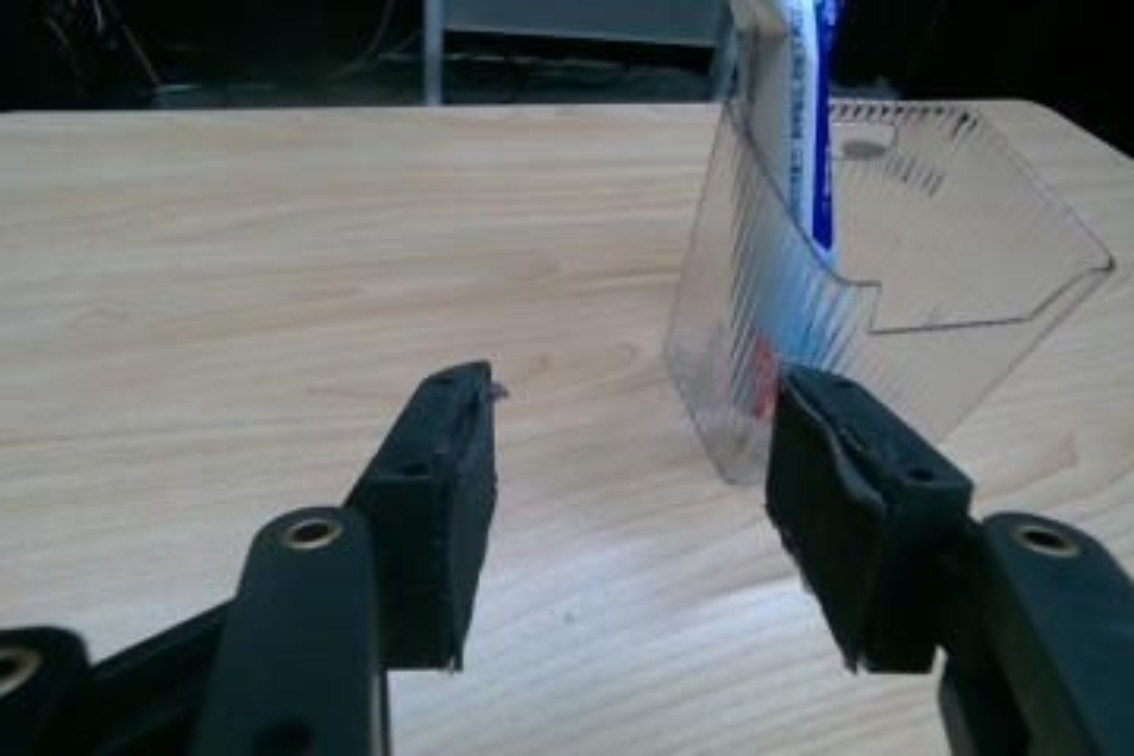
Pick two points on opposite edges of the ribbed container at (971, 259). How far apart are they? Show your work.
Actual size ≈ 15.8 cm
Opposite edges: (690, 413), (987, 122)
Size in pixels = √((987 − 690)² + (413 − 122)²) = 416 px
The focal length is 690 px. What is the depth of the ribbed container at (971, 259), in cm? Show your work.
Depth = focal length × actual size / size in pixels = 690 × 15.8 / 416 = 26.2 cm
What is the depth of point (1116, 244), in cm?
44.9
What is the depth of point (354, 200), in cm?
36.0
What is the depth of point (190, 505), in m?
0.23
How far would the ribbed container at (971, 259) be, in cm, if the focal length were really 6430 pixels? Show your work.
Depth = focal length × actual size / size in pixels = 6430 × 15.8 / 416 = 244.2 cm
